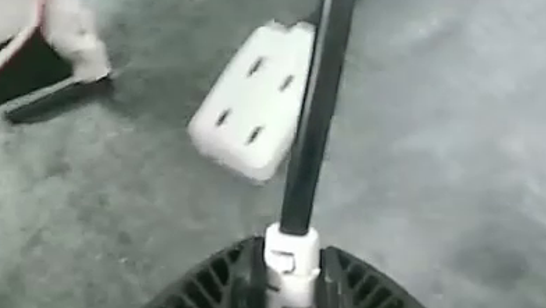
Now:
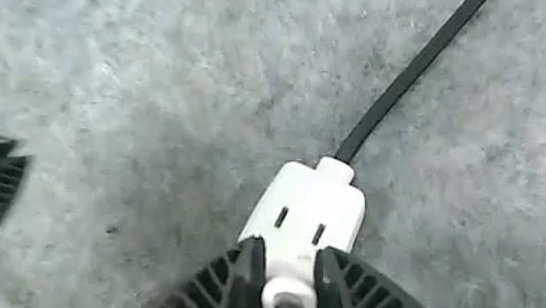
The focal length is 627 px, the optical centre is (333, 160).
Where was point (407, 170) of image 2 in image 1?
[366, 47]
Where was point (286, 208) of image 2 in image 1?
[261, 60]
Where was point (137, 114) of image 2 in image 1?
out of view
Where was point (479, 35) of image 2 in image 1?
out of view
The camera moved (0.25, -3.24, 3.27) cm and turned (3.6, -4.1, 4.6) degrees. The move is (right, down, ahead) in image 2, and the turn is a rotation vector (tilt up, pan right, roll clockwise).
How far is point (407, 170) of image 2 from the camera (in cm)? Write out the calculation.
In image 1: (366, 47)
Lens distortion: small
With the camera's turn undone = (366, 47) rotated by (-3.6, 4.1, -4.6) degrees = (403, 83)
Shift in y = 83 − 170 = -87 px
Pixels from centre = 83 − 160 = -77 px
Depth = (focal length × move down − pixels from centre × move ahead) ÷ shift = (627 × (-3.24) − (-77) × 3.27) ÷ (-87) = (-2031.48 − (-251.79)) ÷ (-87) = -1779.69 ÷ (-87) = 20.5 cm
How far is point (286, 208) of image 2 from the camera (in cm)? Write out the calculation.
In image 1: (261, 60)
Lens distortion: small
With the camera's turn undone = (261, 60) rotated by (-3.6, 4.1, -4.6) degrees = (300, 105)
Shift in y = 105 − 208 = -103 px
Pixels from centre = 105 − 160 = -55 px
Depth = (focal length × move down − pixels from centre × move ahead) ÷ shift = (627 × (-3.24) − (-55) × 3.27) ÷ (-103) = (-2031.48 − (-179.85)) ÷ (-103) = -1851.63 ÷ (-103) = 18.0 cm
